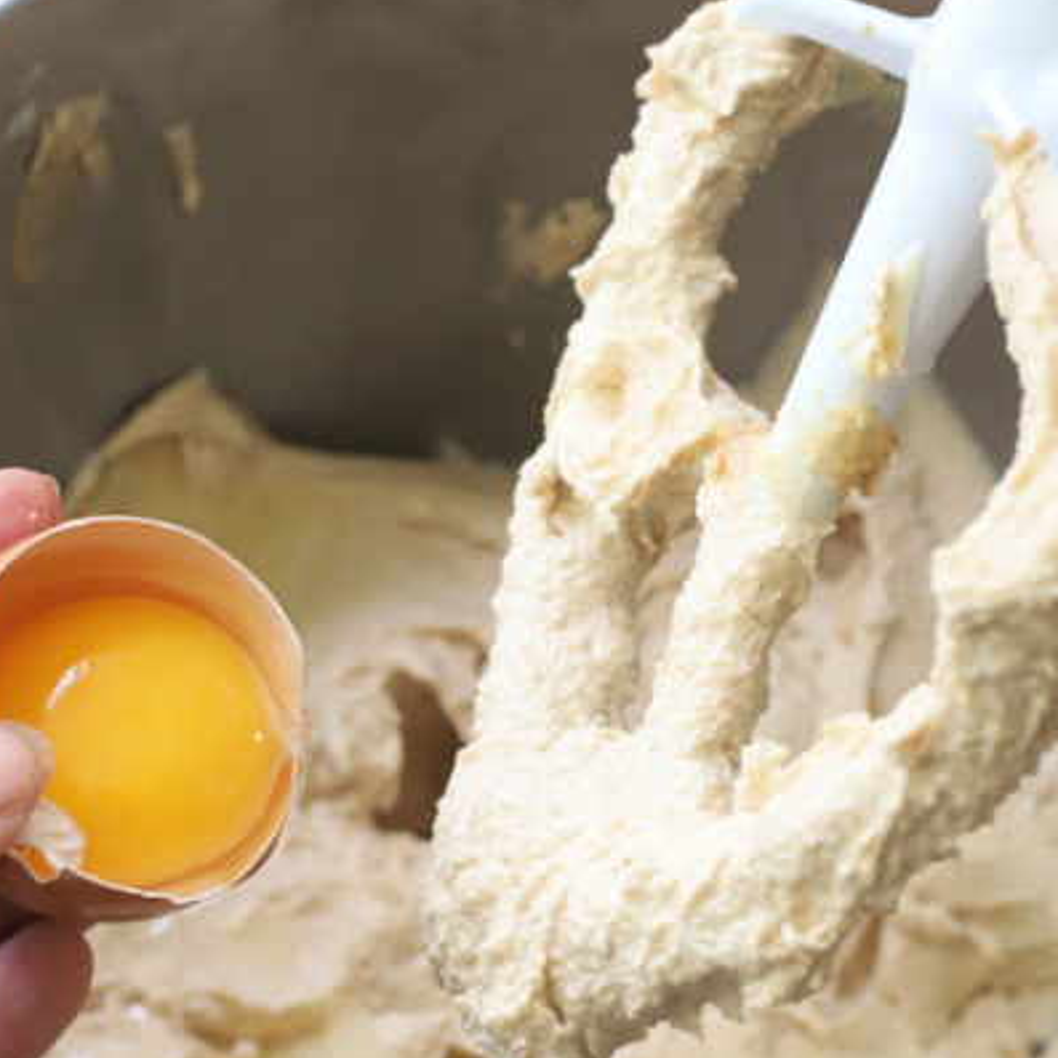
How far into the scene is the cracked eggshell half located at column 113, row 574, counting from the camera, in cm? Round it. 33 cm
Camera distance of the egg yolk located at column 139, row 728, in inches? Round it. 13 in
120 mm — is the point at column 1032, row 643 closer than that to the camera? No
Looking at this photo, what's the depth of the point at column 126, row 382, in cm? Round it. 42 cm
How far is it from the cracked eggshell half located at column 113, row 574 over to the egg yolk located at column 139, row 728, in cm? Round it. 2 cm
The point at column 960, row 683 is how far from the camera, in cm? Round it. 26 cm
